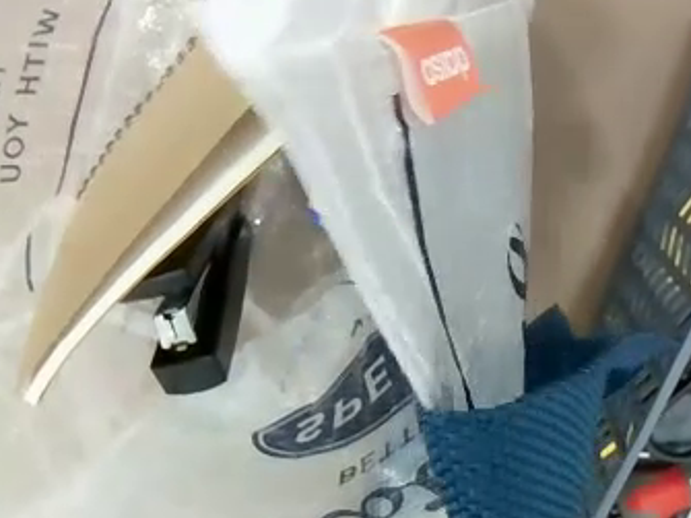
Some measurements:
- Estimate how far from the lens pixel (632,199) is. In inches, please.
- 14.2 inches.
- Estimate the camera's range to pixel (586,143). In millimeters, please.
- 358 millimeters.
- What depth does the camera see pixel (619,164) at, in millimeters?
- 357 millimeters.
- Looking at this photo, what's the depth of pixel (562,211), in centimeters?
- 36.9 centimeters.
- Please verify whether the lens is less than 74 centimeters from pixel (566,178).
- Yes.
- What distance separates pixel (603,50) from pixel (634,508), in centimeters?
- 23.9 centimeters.
